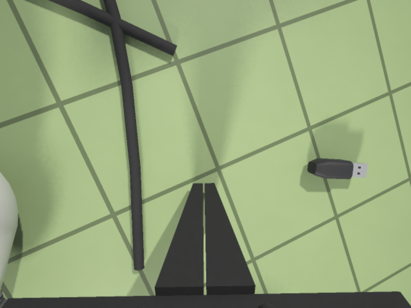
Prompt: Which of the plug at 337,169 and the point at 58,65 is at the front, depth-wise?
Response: point at 58,65

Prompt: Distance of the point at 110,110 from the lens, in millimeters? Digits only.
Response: 129

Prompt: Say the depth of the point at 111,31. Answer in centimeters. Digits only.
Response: 12.2

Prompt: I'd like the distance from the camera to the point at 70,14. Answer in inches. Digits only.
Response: 4.8

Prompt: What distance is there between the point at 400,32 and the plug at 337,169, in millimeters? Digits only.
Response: 95

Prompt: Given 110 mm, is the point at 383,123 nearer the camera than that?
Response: no

